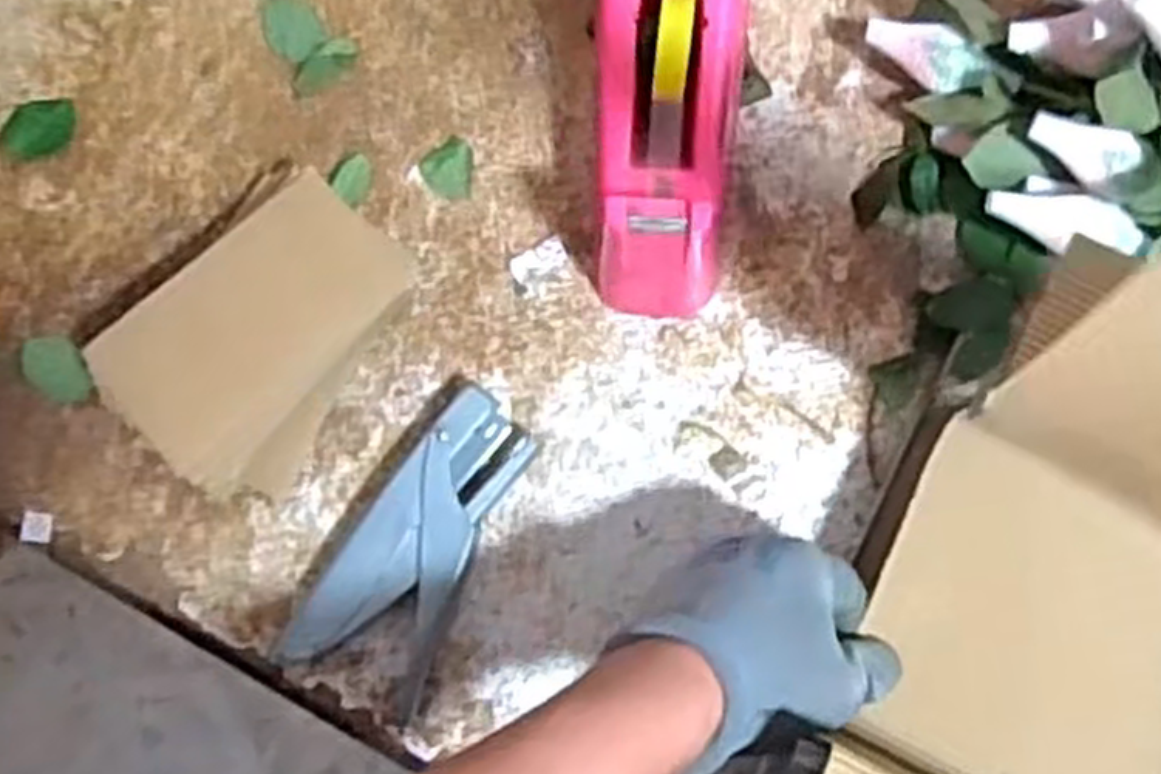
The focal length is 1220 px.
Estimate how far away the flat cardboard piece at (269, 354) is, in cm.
60.5
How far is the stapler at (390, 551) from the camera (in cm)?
59.0
